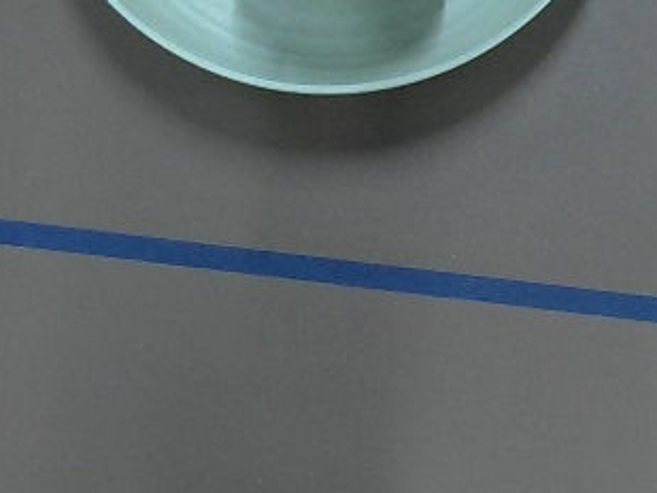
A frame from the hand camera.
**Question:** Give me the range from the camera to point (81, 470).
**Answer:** 39.8 centimeters.

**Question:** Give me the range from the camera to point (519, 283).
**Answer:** 39.2 centimeters.

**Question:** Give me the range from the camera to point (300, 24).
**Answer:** 41.2 centimeters.

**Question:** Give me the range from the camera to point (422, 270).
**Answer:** 39.7 centimeters.

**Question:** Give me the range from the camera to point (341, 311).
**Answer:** 39.7 centimeters.

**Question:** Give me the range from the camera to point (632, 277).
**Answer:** 38.8 centimeters.

